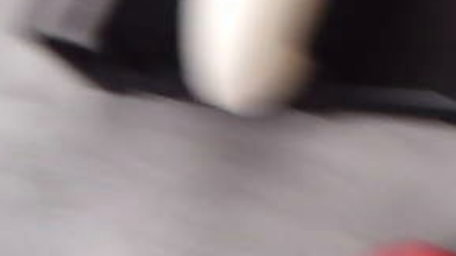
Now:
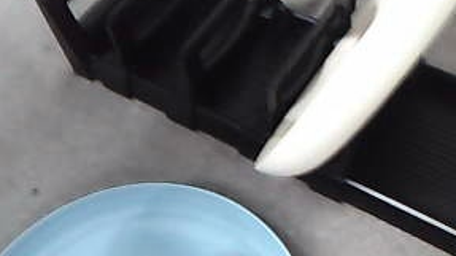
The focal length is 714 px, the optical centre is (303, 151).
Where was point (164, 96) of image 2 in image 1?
[170, 84]
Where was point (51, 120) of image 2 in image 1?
[98, 143]
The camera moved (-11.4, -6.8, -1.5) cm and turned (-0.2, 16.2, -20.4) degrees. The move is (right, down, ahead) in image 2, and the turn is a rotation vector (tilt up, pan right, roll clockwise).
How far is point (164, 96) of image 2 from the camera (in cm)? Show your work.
Same point in image 1: (170, 84)
Lens distortion: small
Corrected for the turn = (170, 84) rotated by (0.2, -16.2, 20.4) degrees = (-15, -9)
Parallax in x = -15 - 164 = -179 px
Pixels from centre = -15 - 303 = -318 px
Depth = (focal length * move right - pixels from centre * move ahead) / parallax = (714 * (-11.4) - (-318) * (-1.5)) / (-179) = (-8139.6 - 477) / (-179) = -8616.6 / (-179) = 48.1 cm
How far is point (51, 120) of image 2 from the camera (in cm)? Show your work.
Same point in image 1: (98, 143)
Lens distortion: small
Corrected for the turn = (98, 143) rotated by (0.2, -16.2, 20.4) degrees = (-123, 20)
Parallax in x = -123 - 51 = -174 px
Pixels from centre = -123 - 303 = -426 px
Depth = (focal length * move right - pixels from centre * move ahead) / parallax = (714 * (-11.4) - (-426) * (-1.5)) / (-174) = (-8139.6 - 639) / (-174) = -8778.6 / (-174) = 50.5 cm
